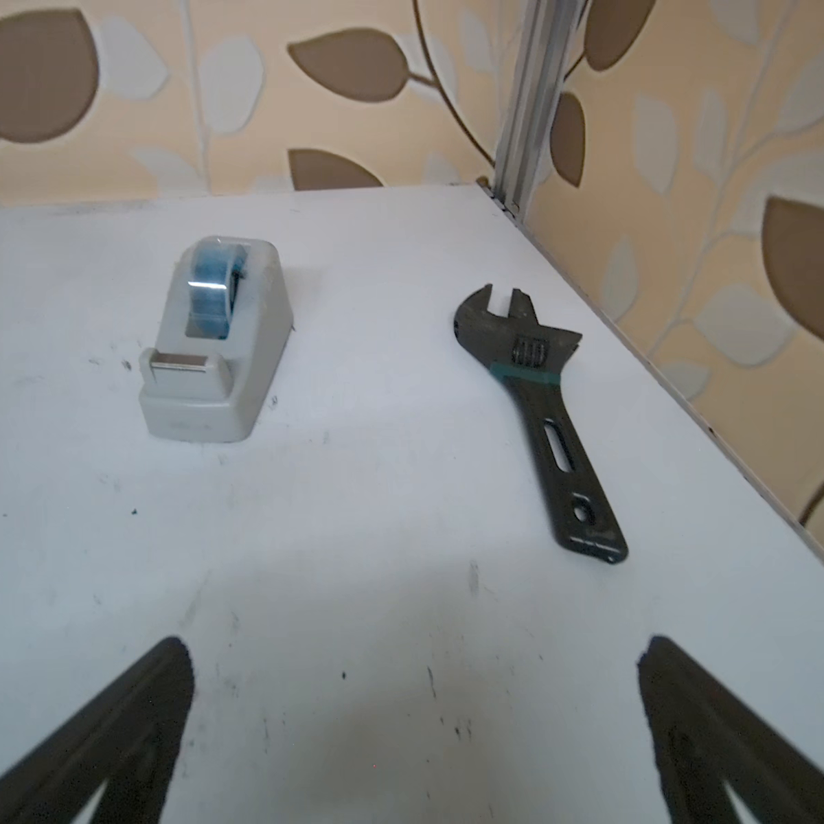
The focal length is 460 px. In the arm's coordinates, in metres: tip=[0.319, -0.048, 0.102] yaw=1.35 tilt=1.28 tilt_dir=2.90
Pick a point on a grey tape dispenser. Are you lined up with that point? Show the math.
Grey tape dispenser: pixel (215, 342)
Going straight down, the gripper lands at: (391, 773)
Error right in the image ≈ -0.106 m
Error up in the image ≈ 0.170 m
Image right, in the arm's axes = (cos(yaw), sin(yaw)) = (cos(1.35), sin(1.35)) = (0.219, 0.976)
Image up, in the arm's axes = (-sin(yaw), cos(yaw)) = (-0.976, 0.219)
Move = error right · image right + error up · image up = -0.106 · (0.219, 0.976) + 0.170 · (-0.976, 0.219) = (-0.189, -0.066) m
Goal = tip + move = (0.319, -0.048) + (-0.189, -0.066) = (0.130, -0.114) m
Distance to move = √((-0.189)² + (-0.066)²) = 0.200 m
Lined up (within 0.02 m)? 0.200 ≥ 0.02, so no
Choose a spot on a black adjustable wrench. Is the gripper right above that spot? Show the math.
Black adjustable wrench: pixel (546, 405)
Going straight down, the gripper lands at: (391, 773)
Error right in the image ≈ 0.089 m
Error up in the image ≈ 0.174 m
Image right, in the arm's axes = (cos(yaw), sin(yaw)) = (cos(1.35), sin(1.35)) = (0.219, 0.976)
Image up, in the arm's axes = (-sin(yaw), cos(yaw)) = (-0.976, 0.219)
Move = error right · image right + error up · image up = 0.089 · (0.219, 0.976) + 0.174 · (-0.976, 0.219) = (-0.150, 0.125) m
Goal = tip + move = (0.319, -0.048) + (-0.150, 0.125) = (0.169, 0.077) m
Distance to move = √((-0.150)² + 0.125²) = 0.195 m
Lined up (within 0.02 m)? 0.195 ≥ 0.02, so no
